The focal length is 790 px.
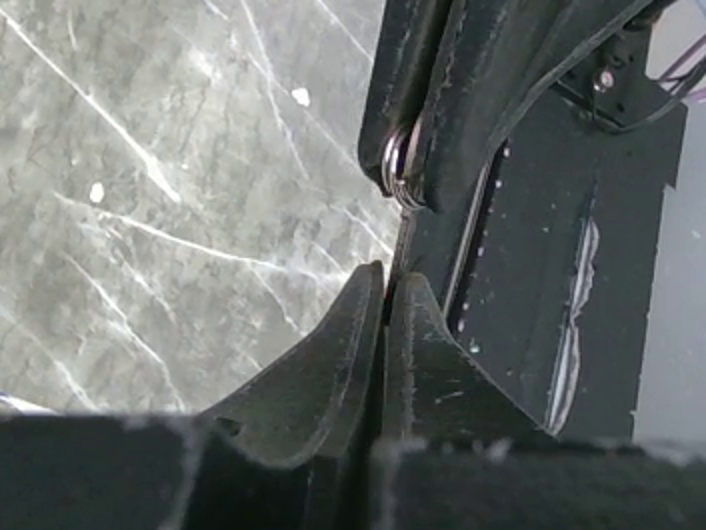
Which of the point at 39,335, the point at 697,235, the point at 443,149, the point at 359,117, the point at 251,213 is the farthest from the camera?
the point at 697,235

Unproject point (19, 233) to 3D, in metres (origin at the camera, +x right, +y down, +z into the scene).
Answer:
(-0.127, -0.013, 0.311)

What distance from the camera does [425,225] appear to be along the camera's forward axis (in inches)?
15.52

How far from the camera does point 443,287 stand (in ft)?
1.279

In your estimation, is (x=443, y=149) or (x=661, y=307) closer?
(x=443, y=149)

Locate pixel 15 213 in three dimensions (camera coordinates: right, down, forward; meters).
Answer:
(-0.129, -0.021, 0.312)

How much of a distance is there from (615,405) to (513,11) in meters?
0.343

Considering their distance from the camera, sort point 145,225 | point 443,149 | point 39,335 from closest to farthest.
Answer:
1. point 443,149
2. point 39,335
3. point 145,225

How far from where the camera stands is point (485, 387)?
92mm

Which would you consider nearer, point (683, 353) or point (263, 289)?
point (263, 289)

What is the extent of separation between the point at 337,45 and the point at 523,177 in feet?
0.406

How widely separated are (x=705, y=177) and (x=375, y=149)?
1.403 feet

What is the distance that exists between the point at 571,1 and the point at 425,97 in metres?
0.037

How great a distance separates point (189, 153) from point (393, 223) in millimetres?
102

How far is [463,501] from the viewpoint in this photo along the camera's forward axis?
0.033 meters

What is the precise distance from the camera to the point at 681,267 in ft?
1.503

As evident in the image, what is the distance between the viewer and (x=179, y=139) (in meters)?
0.346

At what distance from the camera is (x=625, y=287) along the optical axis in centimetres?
43.4

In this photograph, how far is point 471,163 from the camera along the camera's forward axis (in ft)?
0.412

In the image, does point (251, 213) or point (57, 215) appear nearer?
point (57, 215)

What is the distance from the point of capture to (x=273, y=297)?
34.9 centimetres

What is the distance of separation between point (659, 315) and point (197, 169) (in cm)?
27.1

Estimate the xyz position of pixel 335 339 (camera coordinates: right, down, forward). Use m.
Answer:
(-0.002, 0.010, 0.108)
